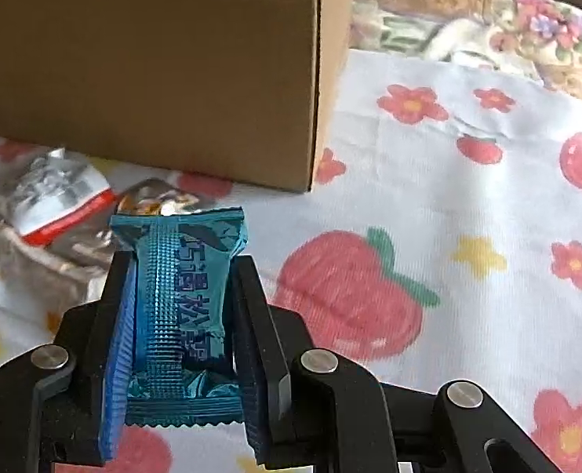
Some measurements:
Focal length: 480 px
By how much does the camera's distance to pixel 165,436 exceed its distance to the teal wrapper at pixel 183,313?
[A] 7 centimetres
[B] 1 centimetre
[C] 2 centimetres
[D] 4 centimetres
[A] 7 centimetres
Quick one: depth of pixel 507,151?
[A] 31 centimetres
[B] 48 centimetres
[A] 31 centimetres
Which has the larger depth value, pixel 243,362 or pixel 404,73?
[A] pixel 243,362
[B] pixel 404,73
[B] pixel 404,73
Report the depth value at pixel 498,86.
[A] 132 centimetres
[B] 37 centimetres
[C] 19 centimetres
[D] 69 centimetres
[B] 37 centimetres
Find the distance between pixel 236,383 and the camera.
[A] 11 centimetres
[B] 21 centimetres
[A] 11 centimetres
